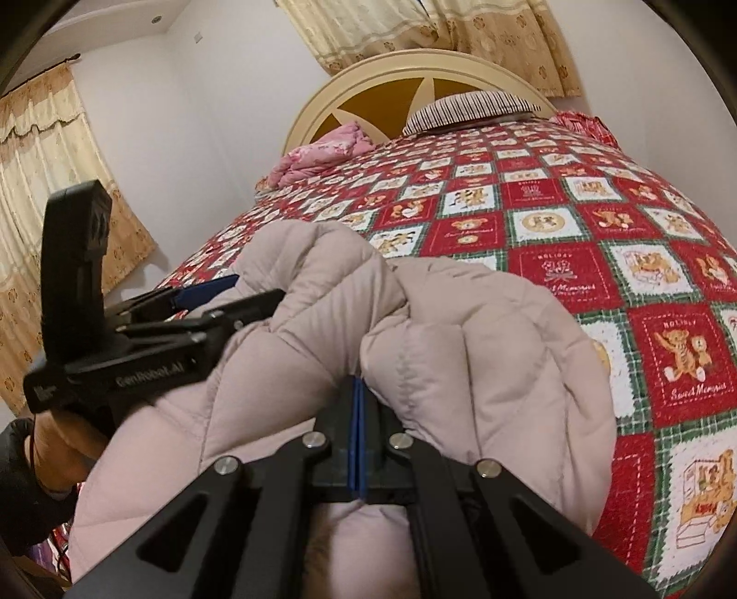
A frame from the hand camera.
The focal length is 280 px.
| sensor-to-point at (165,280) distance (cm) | 87.9 |
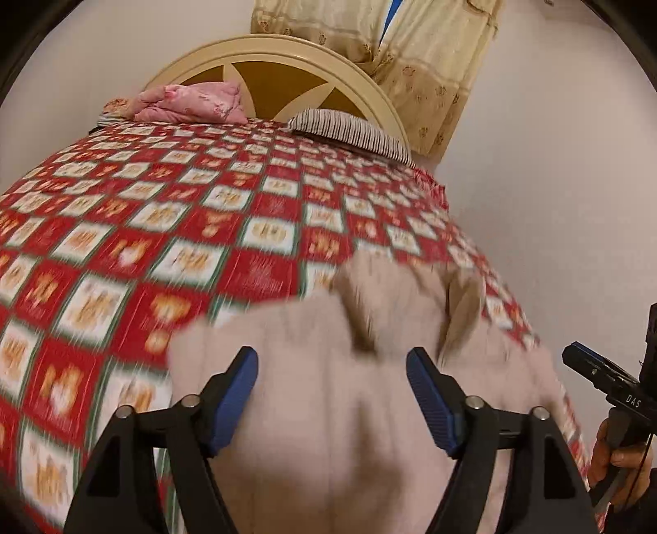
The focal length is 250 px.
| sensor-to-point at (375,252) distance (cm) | 44.1 |
